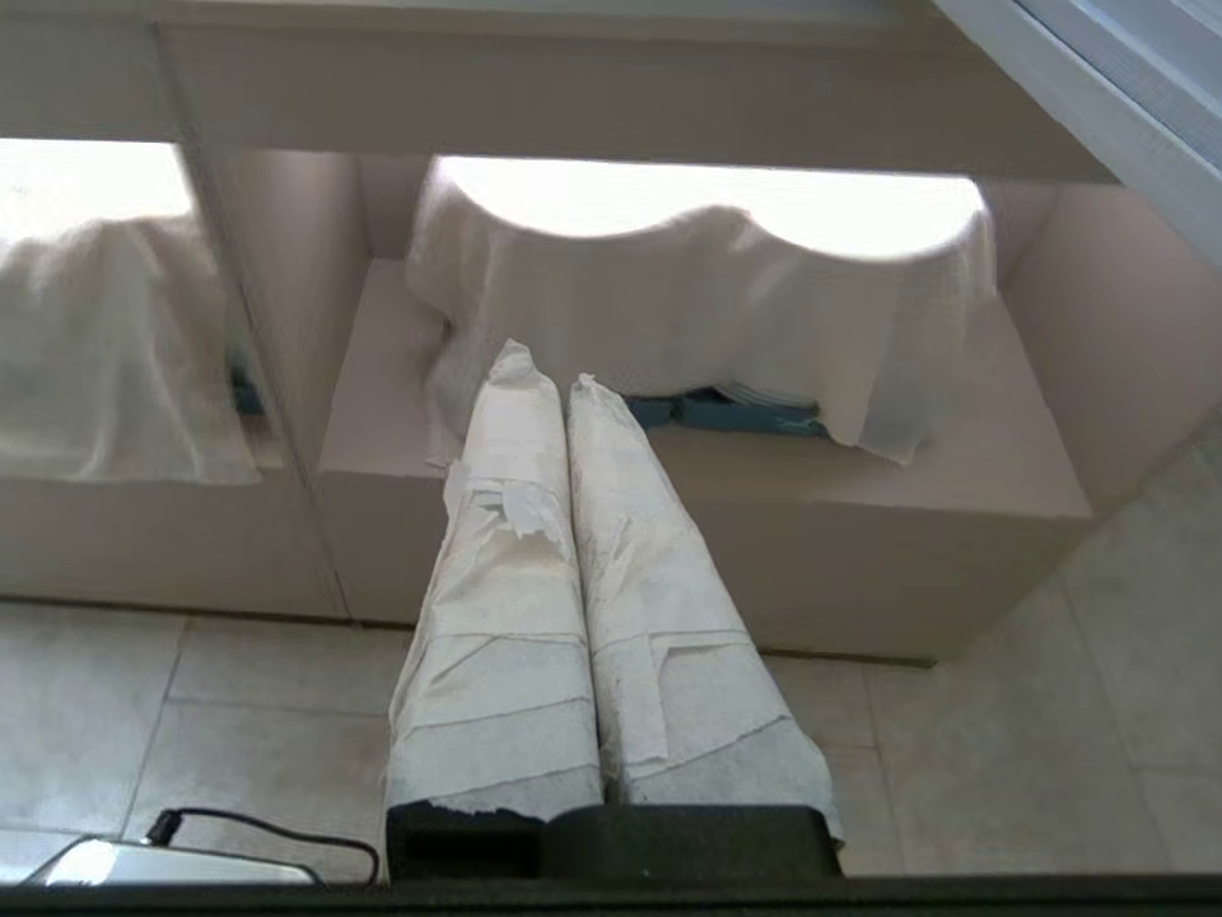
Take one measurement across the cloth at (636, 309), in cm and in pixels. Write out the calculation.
Physical span: about 53.4 cm
Endpoints: (431, 306), (969, 314)
Span in the image = sqrt((969 - 431)^2 + (314 - 306)^2) = 538 px
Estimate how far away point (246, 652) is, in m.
1.192
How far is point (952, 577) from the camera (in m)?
0.974
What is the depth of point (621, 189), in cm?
75.7
